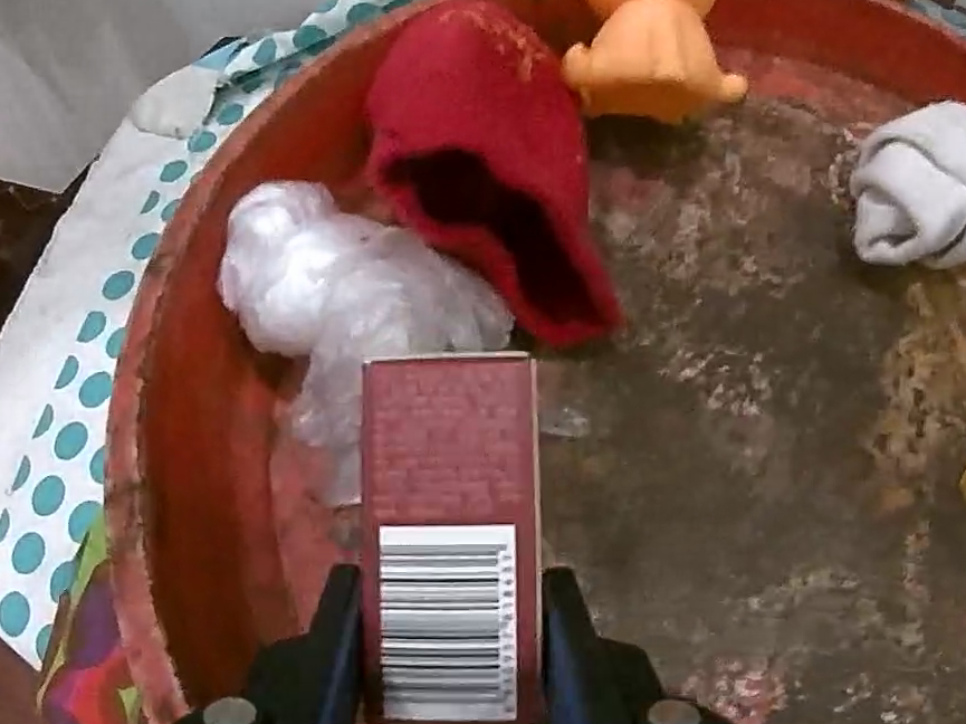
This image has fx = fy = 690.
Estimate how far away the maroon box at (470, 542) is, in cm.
11.3
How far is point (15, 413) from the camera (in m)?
0.365
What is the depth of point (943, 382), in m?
0.152
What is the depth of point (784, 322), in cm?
16.7
